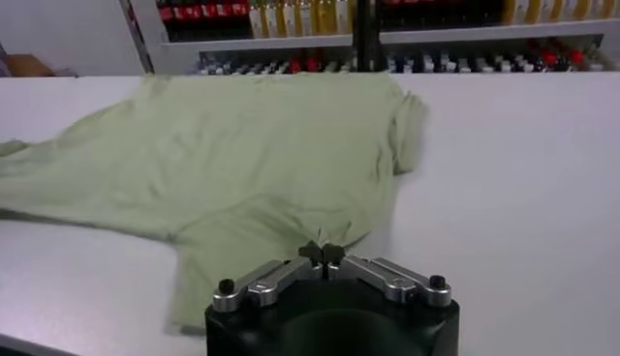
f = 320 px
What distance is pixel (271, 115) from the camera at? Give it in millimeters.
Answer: I'd estimate 521 mm.
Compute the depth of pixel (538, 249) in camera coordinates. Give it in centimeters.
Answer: Close to 26.8 cm.
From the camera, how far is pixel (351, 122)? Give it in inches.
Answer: About 18.7 in.
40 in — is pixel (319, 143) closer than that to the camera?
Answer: yes
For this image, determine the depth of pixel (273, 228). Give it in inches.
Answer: 12.3 in, roughly.
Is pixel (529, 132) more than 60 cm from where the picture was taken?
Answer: no
